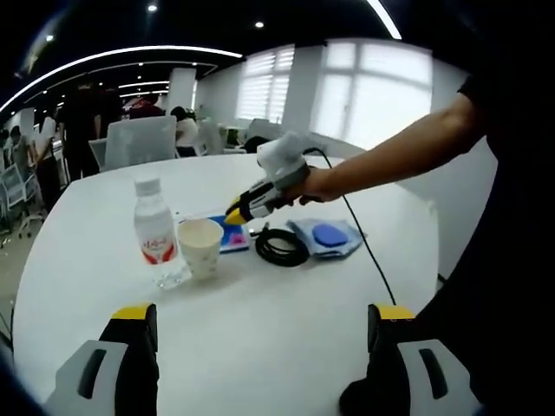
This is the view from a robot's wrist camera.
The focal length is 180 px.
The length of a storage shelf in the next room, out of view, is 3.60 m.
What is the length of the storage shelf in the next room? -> The storage shelf in the next room is 3.60 m long.
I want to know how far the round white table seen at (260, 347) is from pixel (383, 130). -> 248.4 centimetres or so.
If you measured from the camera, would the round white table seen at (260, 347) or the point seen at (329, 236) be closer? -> The round white table sits closer.
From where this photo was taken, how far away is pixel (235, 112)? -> 412.1 centimetres.
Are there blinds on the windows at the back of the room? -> Yes, the bright windows at the back have blinds.
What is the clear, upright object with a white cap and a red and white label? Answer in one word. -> Bottle
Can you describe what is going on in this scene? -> A white table in an office-like room holds several small items, including a bottle, a cup, a coiled black cable and a folded blue cloth. A person's arm reaches in from the right, holding a white and black device with a yellow tip. Chairs and other people can be seen in the background.
